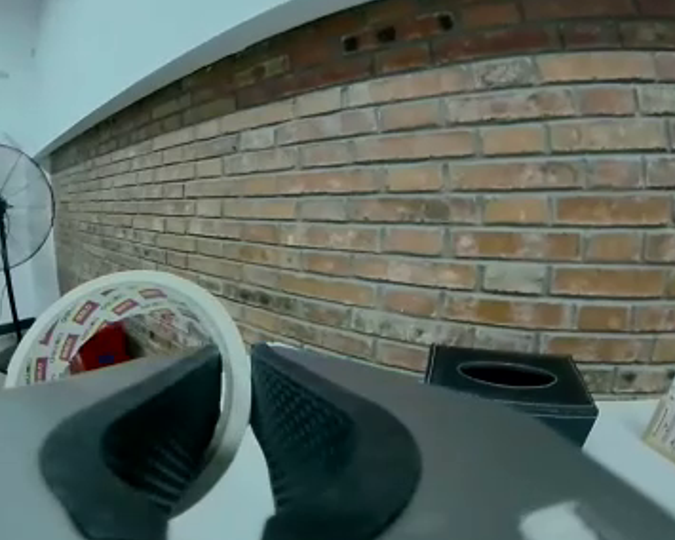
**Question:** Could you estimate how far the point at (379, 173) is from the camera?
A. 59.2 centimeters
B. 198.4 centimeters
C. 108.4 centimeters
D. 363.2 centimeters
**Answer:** A

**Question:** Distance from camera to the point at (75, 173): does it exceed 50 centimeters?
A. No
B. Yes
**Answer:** B

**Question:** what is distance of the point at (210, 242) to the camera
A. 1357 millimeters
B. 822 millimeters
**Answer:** B

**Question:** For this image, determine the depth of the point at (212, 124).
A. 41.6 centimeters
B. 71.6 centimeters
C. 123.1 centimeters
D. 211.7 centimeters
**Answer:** B

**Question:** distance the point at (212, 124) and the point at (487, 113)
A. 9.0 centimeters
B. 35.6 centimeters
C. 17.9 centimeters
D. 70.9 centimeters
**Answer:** D

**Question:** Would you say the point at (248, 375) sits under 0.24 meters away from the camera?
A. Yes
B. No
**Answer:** A

